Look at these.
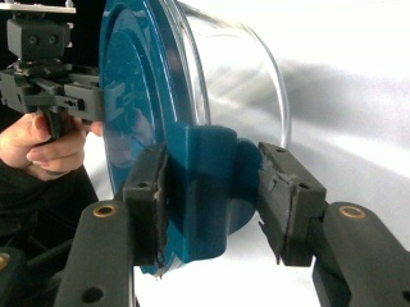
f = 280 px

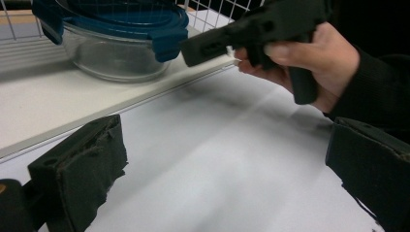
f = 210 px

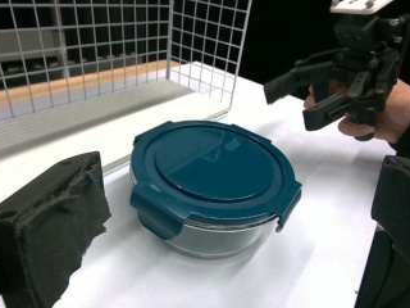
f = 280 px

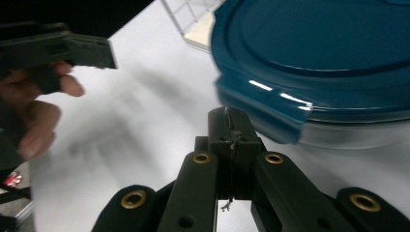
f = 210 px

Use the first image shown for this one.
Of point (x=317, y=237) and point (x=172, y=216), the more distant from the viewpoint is point (x=172, y=216).
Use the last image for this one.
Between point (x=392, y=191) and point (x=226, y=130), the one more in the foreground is point (x=226, y=130).
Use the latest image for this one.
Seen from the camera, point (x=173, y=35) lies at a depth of 330mm.
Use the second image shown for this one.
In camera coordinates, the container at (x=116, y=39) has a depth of 203mm.
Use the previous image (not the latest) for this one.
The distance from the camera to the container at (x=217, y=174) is 238mm.
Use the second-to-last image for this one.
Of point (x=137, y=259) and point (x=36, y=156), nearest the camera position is point (x=137, y=259).
